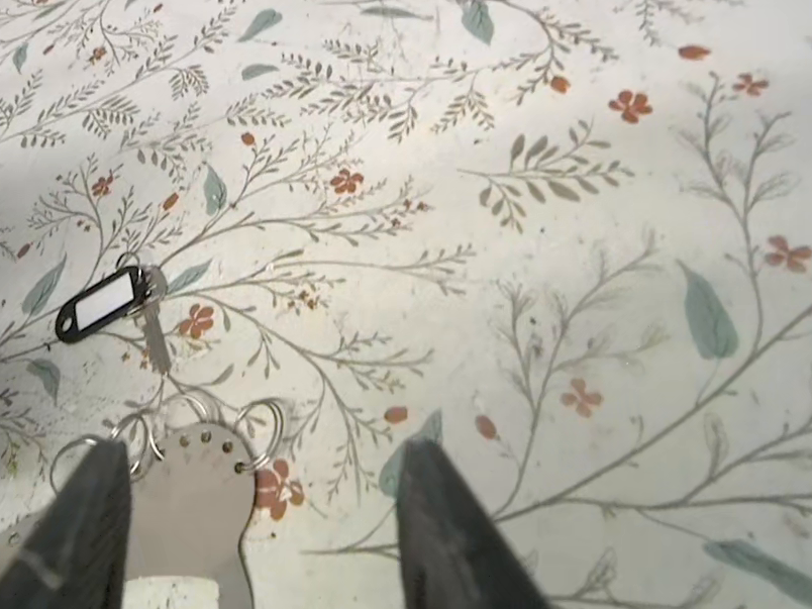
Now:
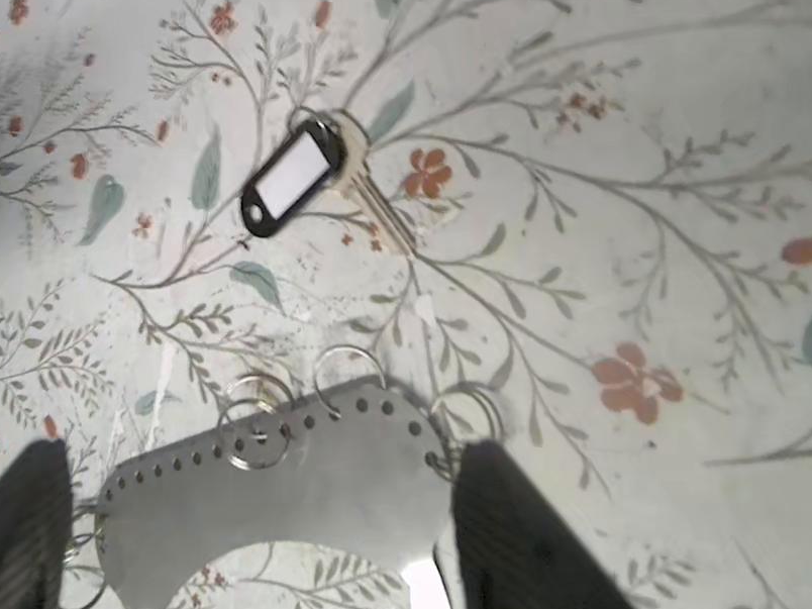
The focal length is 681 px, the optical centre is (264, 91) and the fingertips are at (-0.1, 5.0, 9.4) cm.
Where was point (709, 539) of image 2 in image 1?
out of view
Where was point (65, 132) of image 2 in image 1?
out of view
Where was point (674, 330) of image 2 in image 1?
[311, 455]
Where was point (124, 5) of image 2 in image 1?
[35, 157]
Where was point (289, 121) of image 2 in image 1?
[118, 264]
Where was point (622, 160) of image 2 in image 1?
[317, 338]
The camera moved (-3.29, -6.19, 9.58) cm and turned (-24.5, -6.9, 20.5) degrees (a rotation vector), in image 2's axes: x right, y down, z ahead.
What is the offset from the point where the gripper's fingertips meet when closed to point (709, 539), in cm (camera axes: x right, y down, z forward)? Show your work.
In image 1: out of view, so can't triangulate
Estimated depth ≈ 16.1 cm
Right of the camera ≈ 10.6 cm
Down from the camera ≈ 10.0 cm
Offset = (right, down, depth) − fingertips = (10.6, 10.0, 16.1) − (-0.1, 5.0, 9.4) = (10.7, 5.0, 6.7) cm
Would the fingertips close on that exact spot? no
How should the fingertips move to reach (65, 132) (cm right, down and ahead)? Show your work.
In image 1: out of view, so can't triangulate
Estimated depth ≈ 32.3 cm
Right of the camera = (x − centre x) × depth ÷ focal length = (65 − 264) × 32.3 ÷ 681 = -9.4 cm
Down from the camera = (y − centre y) × depth ÷ focal length = (132 − 91) × 32.3 ÷ 681 = 1.9 cm
Offset = (right, down, depth) − fingertips = (-9.4, 1.9, 32.3) − (-0.1, 5.0, 9.4) = (-9.3, -3.1, 22.9) cm
Would the fingertips close on that exact spot? no
